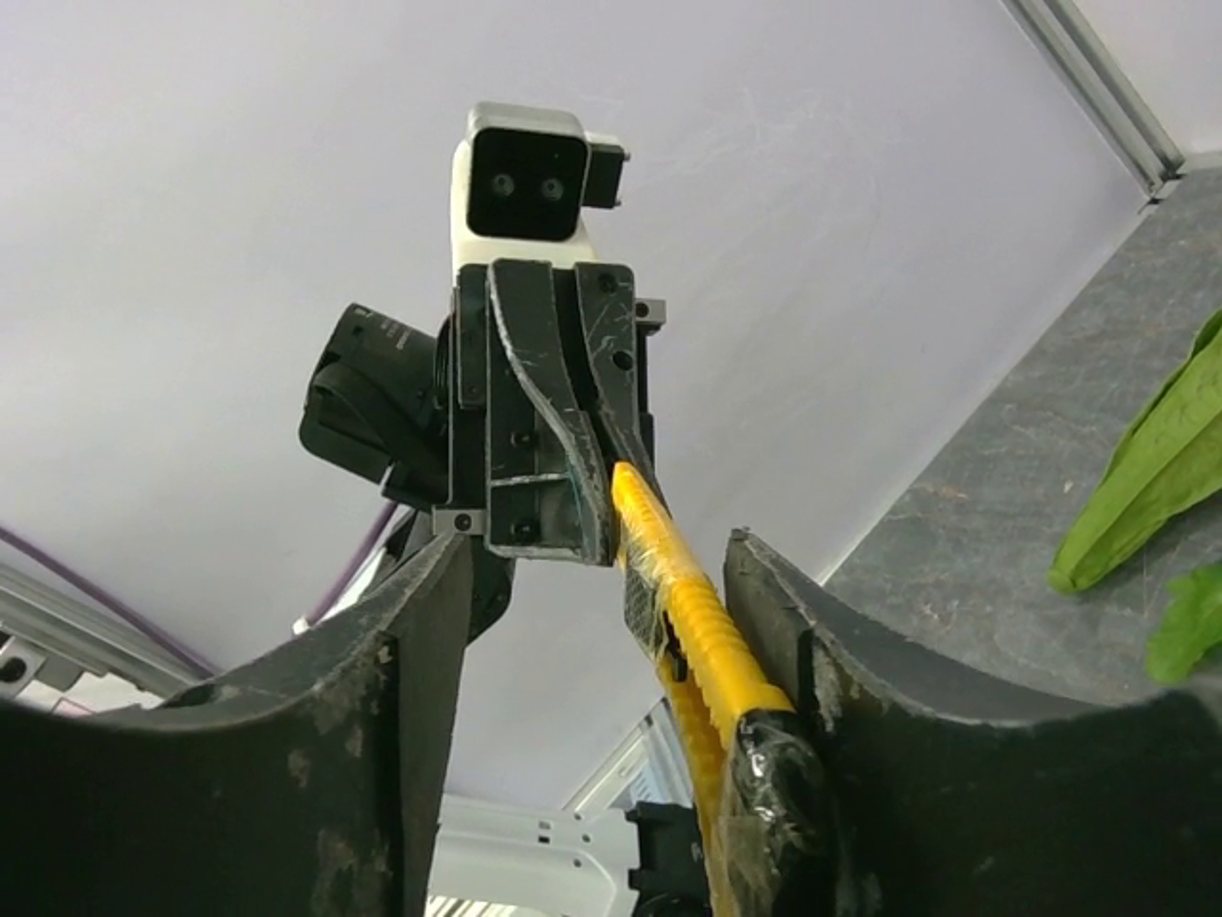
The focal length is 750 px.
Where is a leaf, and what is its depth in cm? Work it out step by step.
Position in the image: (1190, 631)
Opposite edges: (1183, 577), (1183, 679)
Size in the image = 679 - 577 = 102 px
Physical size ≈ 6.4 cm
Depth = focal length * physical size / size in the image = 750 * 6.4 / 102 = 47.1 cm
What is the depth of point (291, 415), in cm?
68.1
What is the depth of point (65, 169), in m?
0.59
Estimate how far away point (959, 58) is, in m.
0.70
